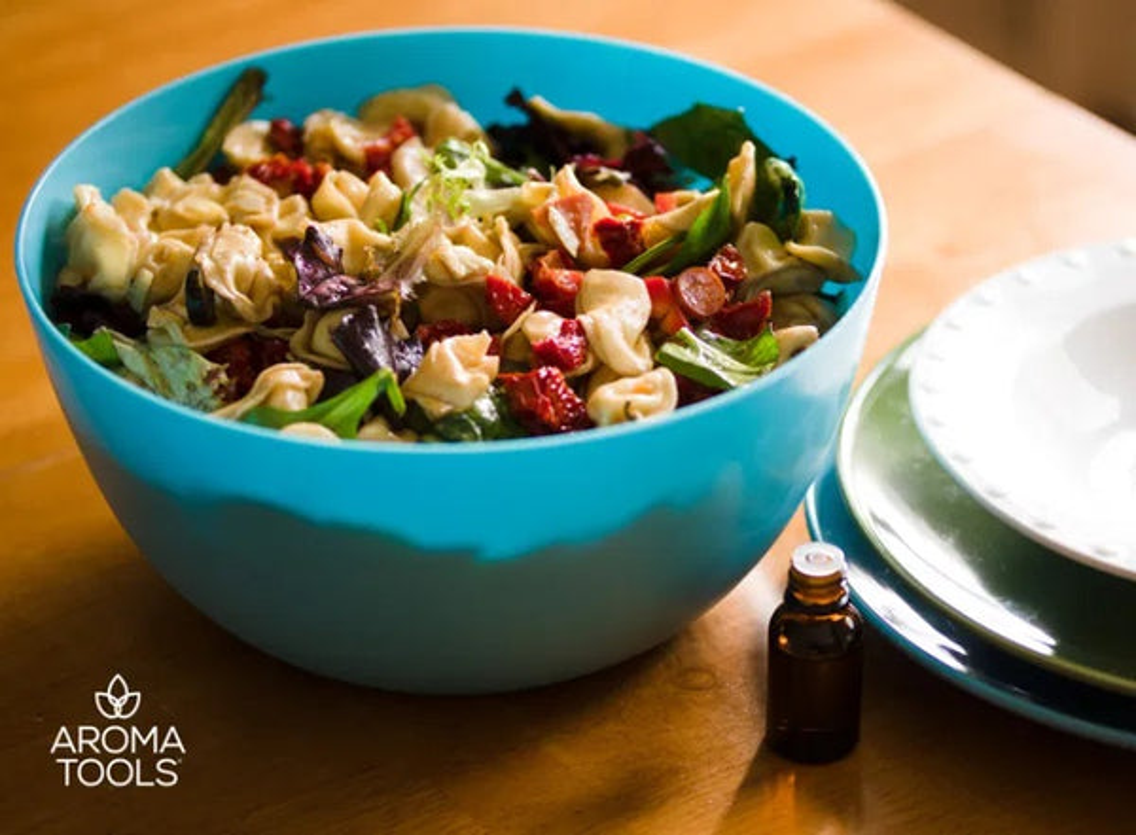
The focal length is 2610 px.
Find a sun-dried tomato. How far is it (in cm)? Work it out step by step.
Pixel: (544, 402)
Opposite edges: (498, 375), (589, 425)
Apparent size = √((589 − 498)² + (425 − 375)²) = 104 px
Physical size ≈ 3.3 cm
Distance = focal length × physical size ÷ apparent size = 2610 × 3.3 ÷ 104 = 82.8 cm
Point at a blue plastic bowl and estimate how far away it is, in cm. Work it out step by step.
Pixel: (455, 506)
Opposite edges: (69, 415), (841, 408)
Apparent size = √((841 − 69)² + (415 − 408)²) = 772 px
Physical size ≈ 23.8 cm
Distance = focal length × physical size ÷ apparent size = 2610 × 23.8 ÷ 772 = 80.5 cm
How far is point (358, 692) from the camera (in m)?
0.866
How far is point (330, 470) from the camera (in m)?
0.760
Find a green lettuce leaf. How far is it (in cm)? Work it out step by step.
Pixel: (336, 408)
Opposite edges: (243, 421), (400, 392)
Apparent size = √((400 − 243)² + (421 − 392)²) = 160 px
Physical size ≈ 5.0 cm
Distance = focal length × physical size ÷ apparent size = 2610 × 5.0 ÷ 160 = 81.6 cm
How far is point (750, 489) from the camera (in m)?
0.816
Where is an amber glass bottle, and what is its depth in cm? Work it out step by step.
Pixel: (815, 661)
Opposite edges: (811, 762), (820, 544)
Apparent size = √((820 − 811)² + (762 − 544)²) = 218 px
Physical size ≈ 6.9 cm
Distance = focal length × physical size ÷ apparent size = 2610 × 6.9 ÷ 218 = 82.6 cm
